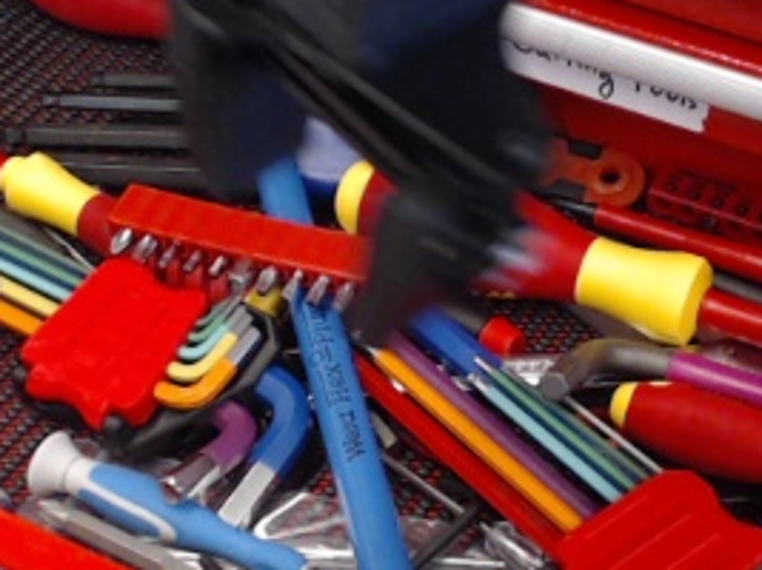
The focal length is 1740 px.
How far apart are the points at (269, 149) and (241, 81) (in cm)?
2.2
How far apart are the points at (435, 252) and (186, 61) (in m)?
0.07
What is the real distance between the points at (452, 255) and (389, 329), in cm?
2.5
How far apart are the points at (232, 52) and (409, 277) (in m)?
0.06
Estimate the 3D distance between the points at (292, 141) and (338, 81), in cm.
7.3
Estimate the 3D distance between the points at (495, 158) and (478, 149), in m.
0.003
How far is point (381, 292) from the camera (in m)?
0.32
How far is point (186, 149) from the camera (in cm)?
35.2
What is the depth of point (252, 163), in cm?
36.2
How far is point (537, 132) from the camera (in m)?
0.29
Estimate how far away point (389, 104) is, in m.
0.29
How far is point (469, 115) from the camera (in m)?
0.29
